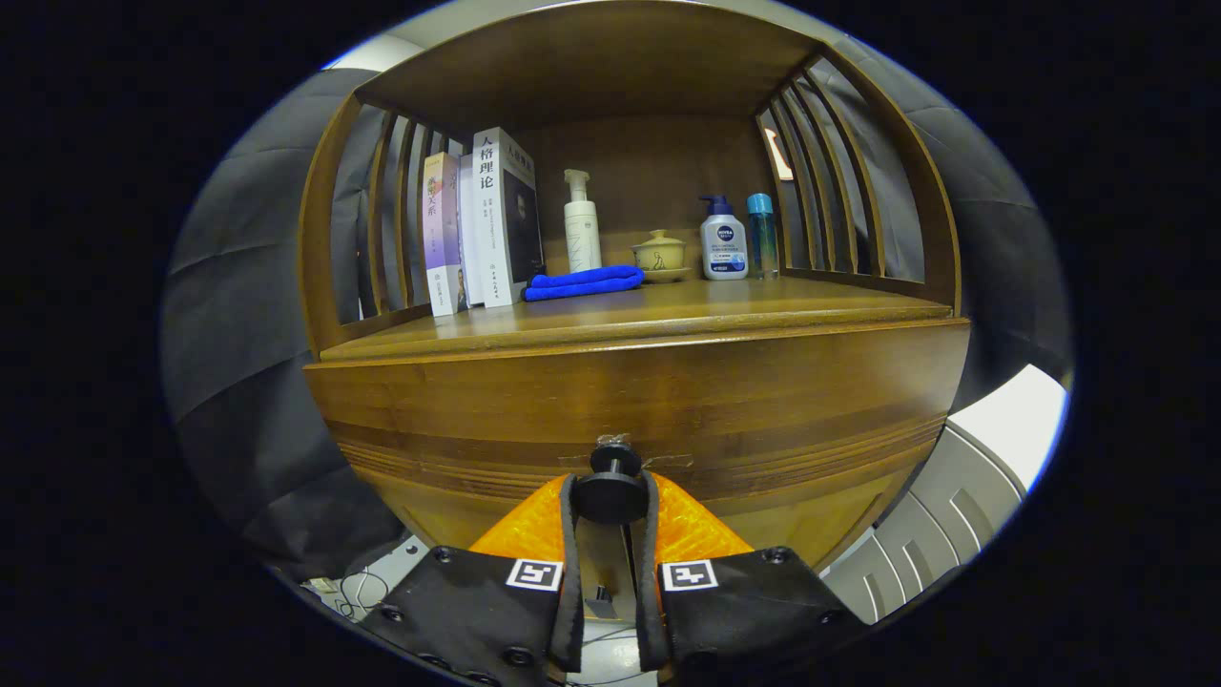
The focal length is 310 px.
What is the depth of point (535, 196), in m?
0.421
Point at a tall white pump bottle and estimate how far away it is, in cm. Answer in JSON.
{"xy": [581, 224], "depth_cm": 36.0}
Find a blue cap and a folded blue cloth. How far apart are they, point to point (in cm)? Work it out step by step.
Blue cap: at (759, 204), depth ~ 34.3 cm
Folded blue cloth: at (584, 282), depth ~ 33.5 cm
Gap across the image ~ 26.9 cm
Depth gap = 34.3 - 33.5 = 0.8 cm
Straight-line distance = sqrt(gap across the image**2 + depth gap**2) = sqrt(26.9**2 + 0.8**2) = 26.9 cm
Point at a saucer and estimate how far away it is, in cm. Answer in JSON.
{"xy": [663, 275], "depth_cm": 38.6}
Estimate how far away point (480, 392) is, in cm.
16.0
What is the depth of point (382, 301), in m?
0.272
